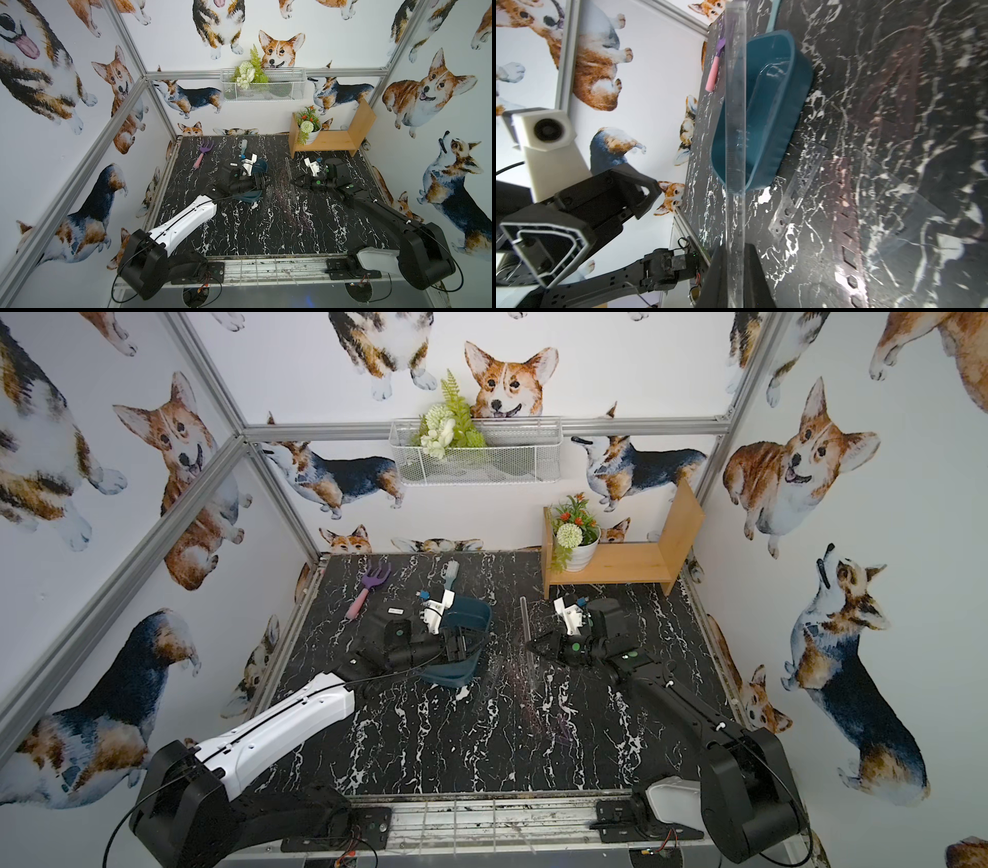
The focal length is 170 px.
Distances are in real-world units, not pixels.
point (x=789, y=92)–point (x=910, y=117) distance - 127 mm.
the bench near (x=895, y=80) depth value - 184 mm.
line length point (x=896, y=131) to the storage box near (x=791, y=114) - 121 mm.
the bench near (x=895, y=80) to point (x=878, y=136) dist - 57 mm.
